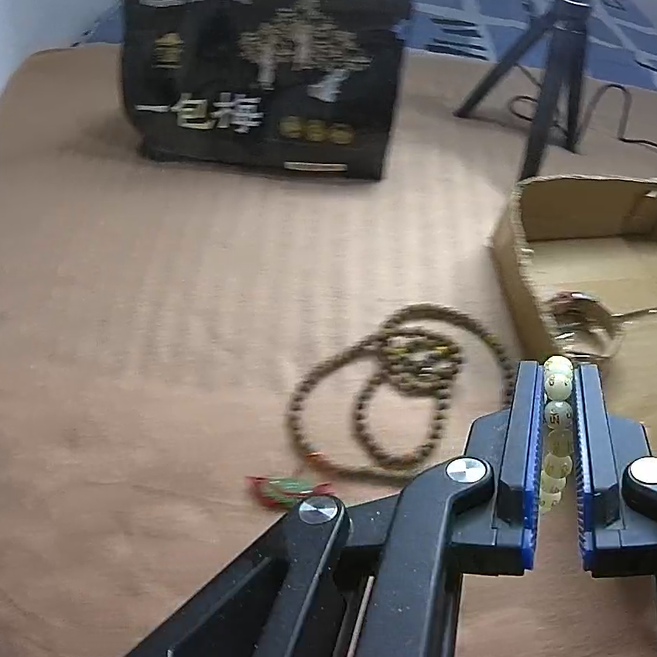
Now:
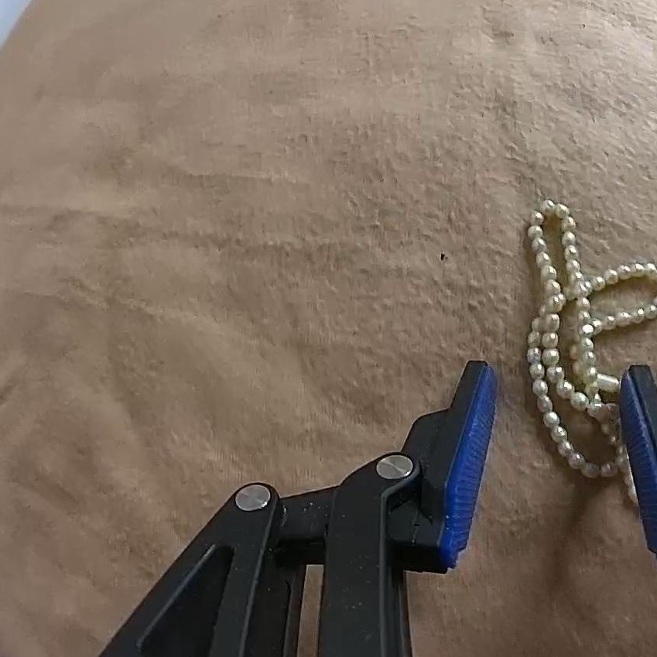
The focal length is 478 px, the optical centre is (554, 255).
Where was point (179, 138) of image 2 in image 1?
out of view
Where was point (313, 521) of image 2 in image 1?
on the gripper
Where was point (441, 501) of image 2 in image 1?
on the gripper
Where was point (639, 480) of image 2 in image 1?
on the gripper
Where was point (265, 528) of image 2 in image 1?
on the gripper
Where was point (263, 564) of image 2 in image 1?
on the gripper
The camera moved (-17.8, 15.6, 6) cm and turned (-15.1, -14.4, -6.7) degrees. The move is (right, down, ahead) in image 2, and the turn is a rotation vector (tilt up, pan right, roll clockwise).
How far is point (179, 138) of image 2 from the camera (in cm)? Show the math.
Match in image 1: out of view, so can't triangulate
Depth ≈ 12.1 cm
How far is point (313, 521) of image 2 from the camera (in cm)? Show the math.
Match in image 1: it moves with the camera, so can't triangulate
Depth ≈ 6.7 cm
